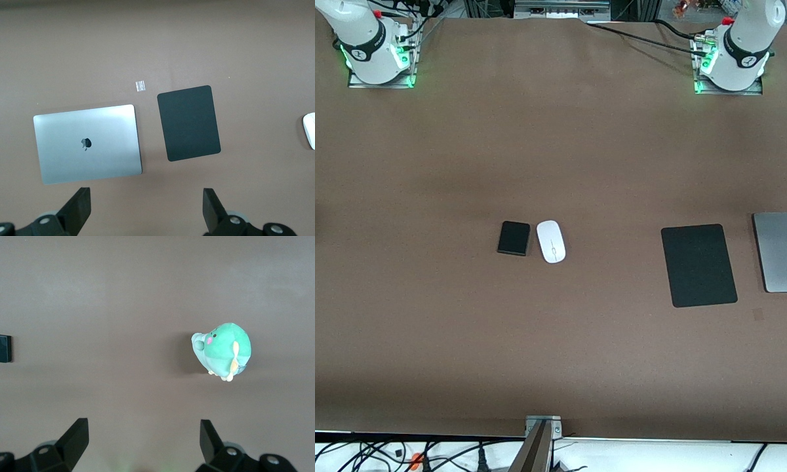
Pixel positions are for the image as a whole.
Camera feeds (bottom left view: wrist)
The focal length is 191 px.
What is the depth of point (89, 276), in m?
0.544
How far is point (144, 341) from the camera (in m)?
0.582
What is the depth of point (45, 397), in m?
0.617
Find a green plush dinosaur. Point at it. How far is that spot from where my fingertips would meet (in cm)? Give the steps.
Where the fingertips would meet: at (146, 424), depth: about 16.4 cm
Green plush dinosaur: at (224, 349), depth: about 41.1 cm
Ahead = object depth - fingertip depth = 41.1 - 16.4 = 24.7 cm
Right of the fingertips: about 15.3 cm
Down from the fingertips: about -7.0 cm
Total distance = sqrt(ahead^2 + right^2 + down^2) = sqrt(24.7^2 + 15.3^2 + (-7.0)^2) = 29.9 cm
